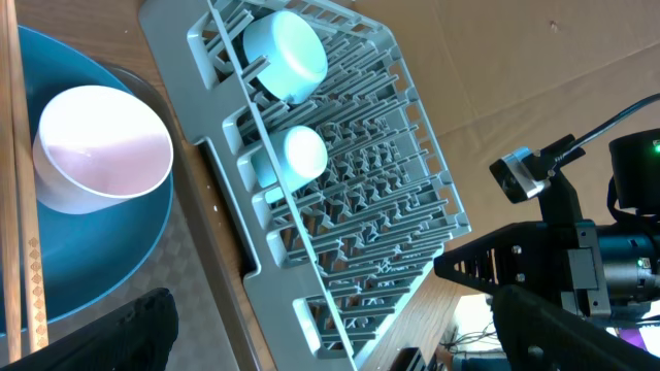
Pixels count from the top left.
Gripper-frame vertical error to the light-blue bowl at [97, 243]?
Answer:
Down: 3.1 inches.
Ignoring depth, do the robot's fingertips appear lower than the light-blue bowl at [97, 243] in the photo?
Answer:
Yes.
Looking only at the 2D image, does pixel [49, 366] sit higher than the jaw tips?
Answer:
No.
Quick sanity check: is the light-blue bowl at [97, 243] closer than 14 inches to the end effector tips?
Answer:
Yes.
